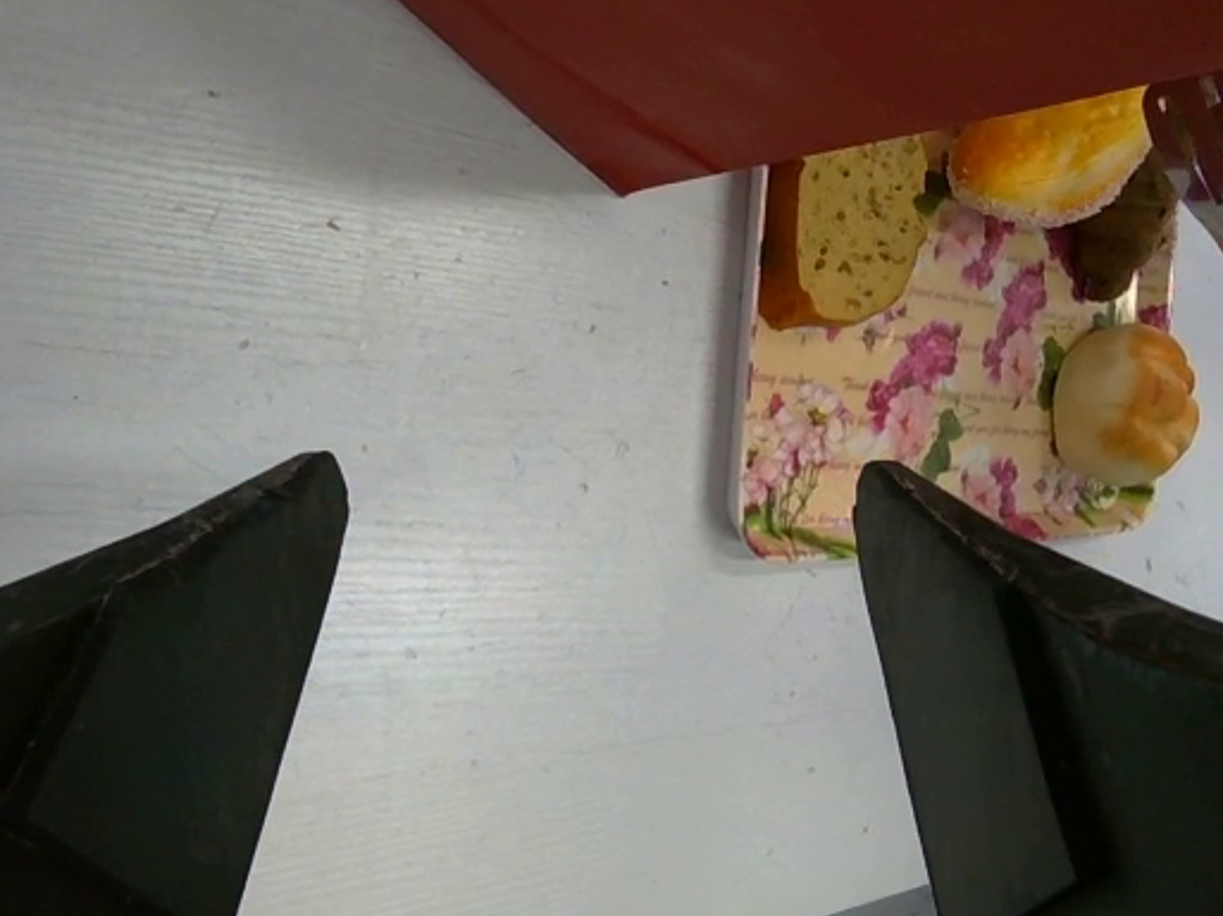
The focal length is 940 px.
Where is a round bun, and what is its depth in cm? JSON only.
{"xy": [1126, 411], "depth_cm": 44.3}
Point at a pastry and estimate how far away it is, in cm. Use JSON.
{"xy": [845, 232], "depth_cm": 35.6}
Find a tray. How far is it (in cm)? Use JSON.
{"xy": [935, 387], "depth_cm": 42.3}
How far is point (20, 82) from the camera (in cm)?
23.3
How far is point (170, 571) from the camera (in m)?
0.094
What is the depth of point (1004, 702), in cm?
9.2
